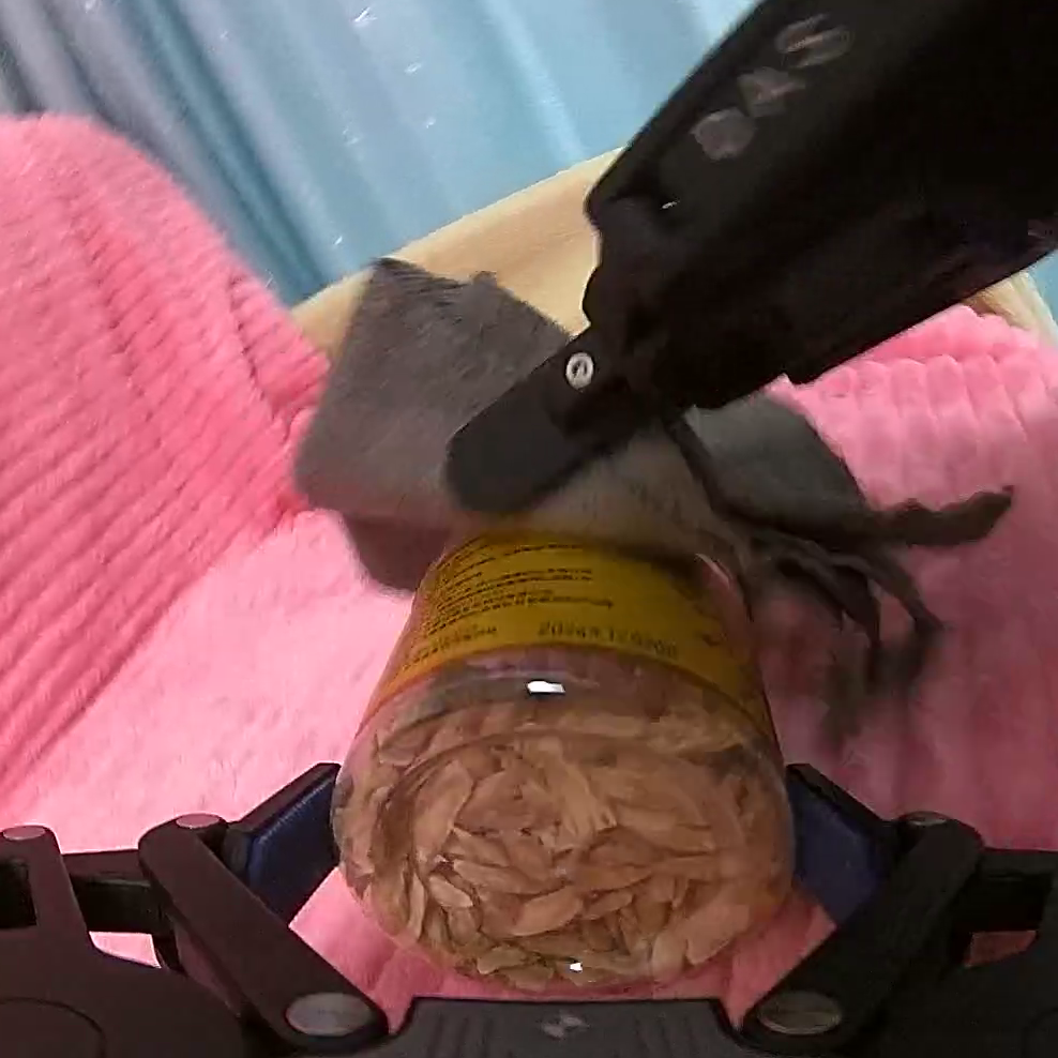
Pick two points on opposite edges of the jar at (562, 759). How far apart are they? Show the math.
True size: about 6.7 cm
Endpoints: (339, 774), (776, 745)
Size in the image = sqrt((776 - 339)^2 + (774 - 745)^2) = 438 px
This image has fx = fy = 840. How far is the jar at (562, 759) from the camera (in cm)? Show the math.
Distance = focal length * true size / size in the image = 840 * 6.7 / 438 = 12.8 cm
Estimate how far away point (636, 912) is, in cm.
12.5
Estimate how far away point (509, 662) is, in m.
0.119
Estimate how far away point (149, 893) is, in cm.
9.1
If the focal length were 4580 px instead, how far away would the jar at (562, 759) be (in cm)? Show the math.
Distance = focal length * true size / size in the image = 4580 * 6.7 / 438 = 70.1 cm
